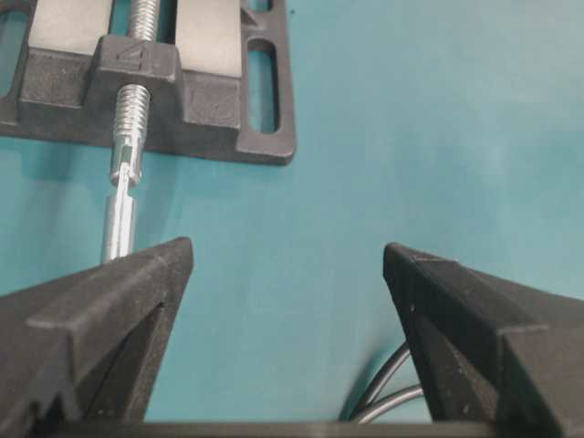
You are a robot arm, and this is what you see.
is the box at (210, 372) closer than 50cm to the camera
No box visible

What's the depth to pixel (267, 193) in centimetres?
Around 29.3cm

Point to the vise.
(147, 74)

